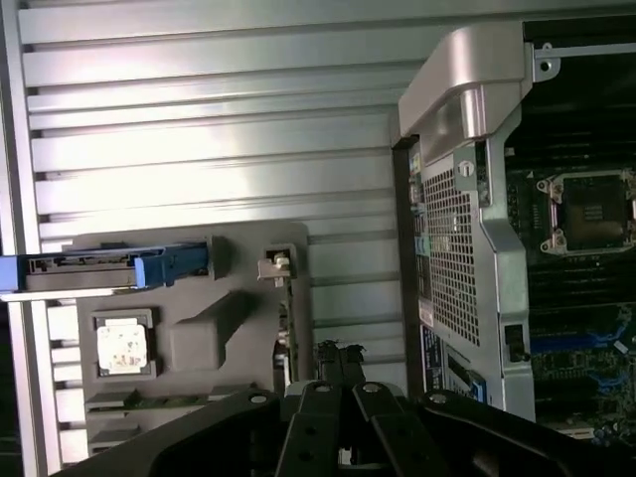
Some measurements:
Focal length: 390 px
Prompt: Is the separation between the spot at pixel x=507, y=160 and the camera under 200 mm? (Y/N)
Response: N

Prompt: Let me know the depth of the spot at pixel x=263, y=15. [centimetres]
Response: 36.2

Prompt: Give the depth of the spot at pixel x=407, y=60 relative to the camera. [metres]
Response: 0.364

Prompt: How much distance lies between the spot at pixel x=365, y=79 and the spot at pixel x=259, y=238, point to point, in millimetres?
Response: 179

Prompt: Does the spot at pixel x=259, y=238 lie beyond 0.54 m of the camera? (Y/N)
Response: N

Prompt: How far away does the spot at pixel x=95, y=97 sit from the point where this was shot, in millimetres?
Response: 366

